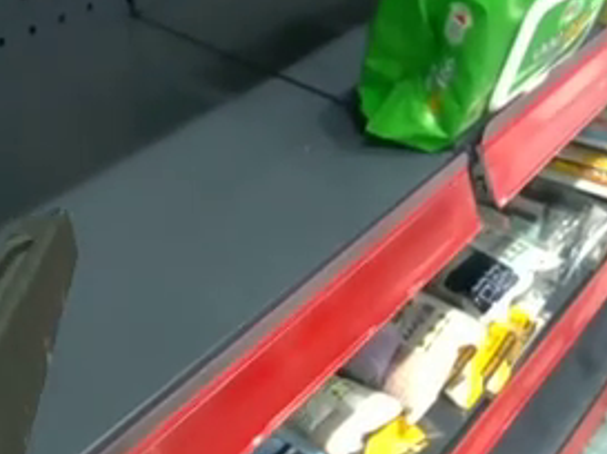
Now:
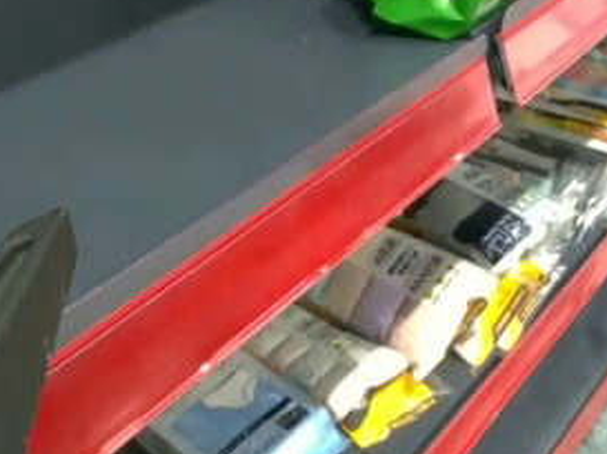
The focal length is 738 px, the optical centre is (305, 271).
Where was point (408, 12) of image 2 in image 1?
[397, 128]
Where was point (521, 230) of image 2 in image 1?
[509, 279]
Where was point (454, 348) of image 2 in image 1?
[446, 392]
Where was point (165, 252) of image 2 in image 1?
[185, 382]
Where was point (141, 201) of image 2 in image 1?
[163, 330]
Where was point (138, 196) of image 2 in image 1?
[160, 325]
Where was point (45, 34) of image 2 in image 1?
[70, 145]
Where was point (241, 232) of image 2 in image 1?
[249, 357]
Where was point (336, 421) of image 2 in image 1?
out of view
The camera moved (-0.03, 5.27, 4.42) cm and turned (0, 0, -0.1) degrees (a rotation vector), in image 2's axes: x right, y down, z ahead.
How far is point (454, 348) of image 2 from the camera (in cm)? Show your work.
Same point in image 1: (446, 392)
Lens distortion: small
Without the rotation = (446, 392) rotated by (0, 0, 0.1) degrees = (446, 392)
Shift in y = 392 - 348 = 44 px
Pixels from centre = 392 - 271 = 121 px
Depth = (focal length × move down - pixels from centre × move ahead) / shift = (738 × 5.27 - 121 × 4.42) / 44 = (3889.26 - 534.82) / 44 = 3354.44 / 44 = 76.2 cm
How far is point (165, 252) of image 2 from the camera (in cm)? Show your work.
Same point in image 1: (185, 382)
Lens distortion: small
Without the rotation = (185, 382) rotated by (0, 0, 0.1) degrees = (185, 382)
Shift in y = 382 - 252 = 130 px
Pixels from centre = 382 - 271 = 111 px
Depth = (focal length × move down - pixels from centre × move ahead) / shift = (738 × 5.27 - 111 × 4.42) / 130 = (3889.26 - 490.62) / 130 = 3398.64 / 130 = 26.1 cm
